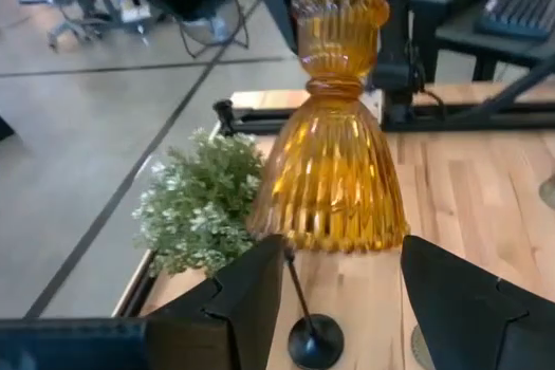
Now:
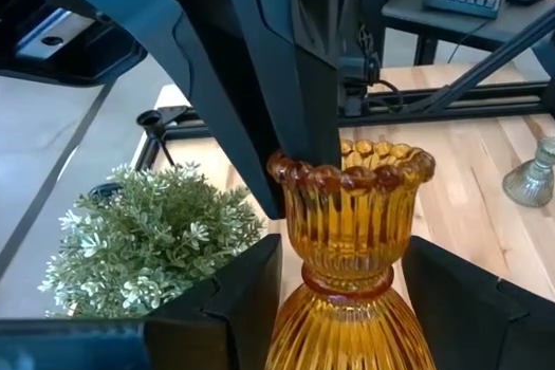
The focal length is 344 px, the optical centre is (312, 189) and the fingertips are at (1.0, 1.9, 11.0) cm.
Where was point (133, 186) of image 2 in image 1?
[206, 145]
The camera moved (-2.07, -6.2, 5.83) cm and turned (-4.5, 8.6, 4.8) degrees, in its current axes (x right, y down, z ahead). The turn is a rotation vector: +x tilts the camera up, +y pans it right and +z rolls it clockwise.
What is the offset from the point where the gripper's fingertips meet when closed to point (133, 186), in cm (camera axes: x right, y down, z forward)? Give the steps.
Match in image 1: (206, 145)
Lens distortion: small
With the camera's turn undone = (206, 145) rotated by (4.5, -8.6, -4.8) degrees = (140, 126)
Disparity in y = 126 − 186 = -60 px
Pixels from centre = 126 − 189 = -63 px
Depth = (focal length × move down − pixels from centre × move ahead) ÷ disparity = (344 × (-6.2) − (-63) × 5.83) ÷ (-60) = (-2132.8 − (-367.29)) ÷ (-60) = -1765.51 ÷ (-60) = 29.4 cm
Right of the camera ≈ -15.5 cm
Down from the camera ≈ -0.3 cm
Offset = (right, down, depth) − fingertips = (-15.5, -0.3, 29.4) − (1.0, 1.9, 11.0) = (-16.5, -2.2, 18.4) cm
Between the fingers? no
